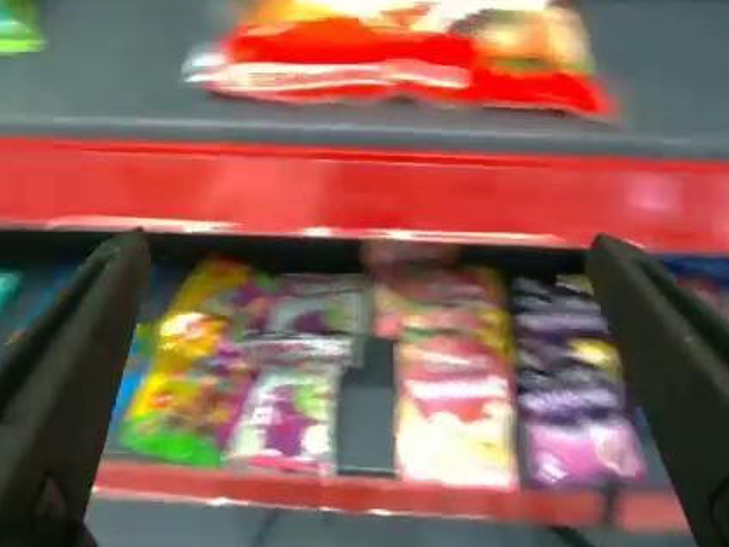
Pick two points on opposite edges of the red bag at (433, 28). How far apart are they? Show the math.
Actual span ≈ 15.0 cm
Edge pixels: (240, 20), (586, 36)
Apparent span = √((586 - 240)² + (36 - 20)²) = 346 px
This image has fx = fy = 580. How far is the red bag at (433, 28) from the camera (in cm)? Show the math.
Depth = focal length × actual span / apparent span = 580 × 15.0 / 346 = 25.1 cm
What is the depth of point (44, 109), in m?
0.252
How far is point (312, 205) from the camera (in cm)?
24.9
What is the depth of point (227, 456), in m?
0.566
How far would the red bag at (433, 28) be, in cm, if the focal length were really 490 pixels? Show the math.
Depth = focal length × actual span / apparent span = 490 × 15.0 / 346 = 21.2 cm
